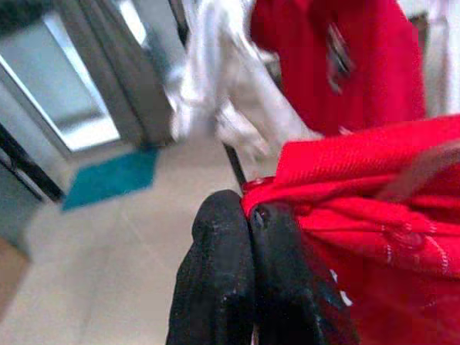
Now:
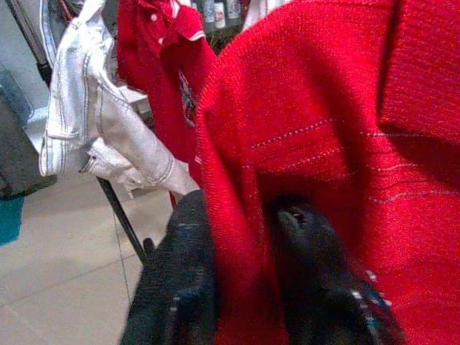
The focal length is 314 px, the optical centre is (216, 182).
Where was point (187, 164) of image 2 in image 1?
[321, 135]
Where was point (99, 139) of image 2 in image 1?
[230, 105]
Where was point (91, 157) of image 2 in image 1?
[219, 123]
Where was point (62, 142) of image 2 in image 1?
[194, 107]
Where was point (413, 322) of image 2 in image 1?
out of view
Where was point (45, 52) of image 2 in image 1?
[184, 10]
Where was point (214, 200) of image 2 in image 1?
moved
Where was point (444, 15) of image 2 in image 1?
out of view
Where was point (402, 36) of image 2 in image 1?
out of view
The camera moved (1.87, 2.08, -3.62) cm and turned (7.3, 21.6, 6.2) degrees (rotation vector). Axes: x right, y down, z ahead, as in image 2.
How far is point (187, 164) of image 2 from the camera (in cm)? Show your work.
Match in image 1: (321, 135)
Lens distortion: small
Without the rotation = (321, 135) rotated by (-7.3, -21.6, -6.2) degrees = (195, 173)
Shift in y = 173 - 164 = 9 px, too small to triangulate
Depth ~ 62.2 cm
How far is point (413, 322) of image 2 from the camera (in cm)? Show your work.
Match in image 1: out of view, so can't triangulate
Depth ~ 10.5 cm
